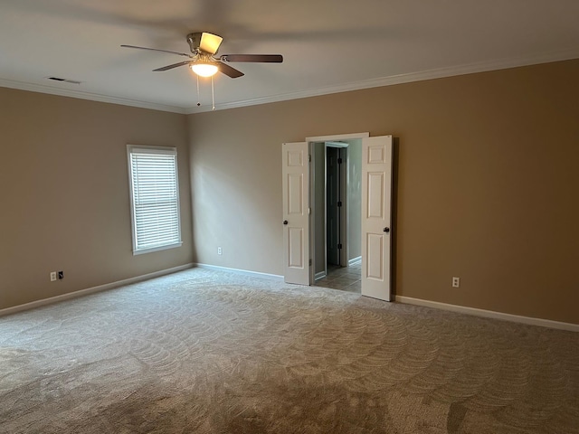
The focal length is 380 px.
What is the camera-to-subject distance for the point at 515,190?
13.2 feet

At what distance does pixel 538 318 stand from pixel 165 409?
3770 mm

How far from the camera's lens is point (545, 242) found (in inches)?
154

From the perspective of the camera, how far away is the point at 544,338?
145 inches

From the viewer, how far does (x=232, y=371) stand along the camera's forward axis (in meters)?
3.14

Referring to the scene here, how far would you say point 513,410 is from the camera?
8.45 ft

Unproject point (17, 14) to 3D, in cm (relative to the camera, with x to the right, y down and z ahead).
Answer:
(-194, -144, 270)

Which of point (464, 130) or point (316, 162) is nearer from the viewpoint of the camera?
point (464, 130)

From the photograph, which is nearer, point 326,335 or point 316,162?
point 326,335

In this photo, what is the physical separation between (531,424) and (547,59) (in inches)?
131

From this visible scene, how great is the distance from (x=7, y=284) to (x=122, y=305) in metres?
1.34

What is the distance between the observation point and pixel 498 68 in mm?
4008

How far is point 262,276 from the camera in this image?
609 centimetres

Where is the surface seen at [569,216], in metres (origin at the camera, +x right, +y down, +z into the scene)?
(2.80, 0.00, 3.78)

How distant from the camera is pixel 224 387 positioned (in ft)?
9.52

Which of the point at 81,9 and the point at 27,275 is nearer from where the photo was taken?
the point at 81,9

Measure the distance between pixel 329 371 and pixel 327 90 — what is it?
360 cm

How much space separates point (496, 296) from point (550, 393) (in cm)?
156

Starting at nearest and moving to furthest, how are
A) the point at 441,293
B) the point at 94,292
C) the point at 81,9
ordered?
1. the point at 81,9
2. the point at 441,293
3. the point at 94,292

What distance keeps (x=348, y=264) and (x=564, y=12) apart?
16.0ft

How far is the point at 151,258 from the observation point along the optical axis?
620 cm

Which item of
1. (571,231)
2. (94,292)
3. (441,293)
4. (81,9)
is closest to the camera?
(81,9)

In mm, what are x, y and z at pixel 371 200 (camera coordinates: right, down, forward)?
(1048, -214, 4852)
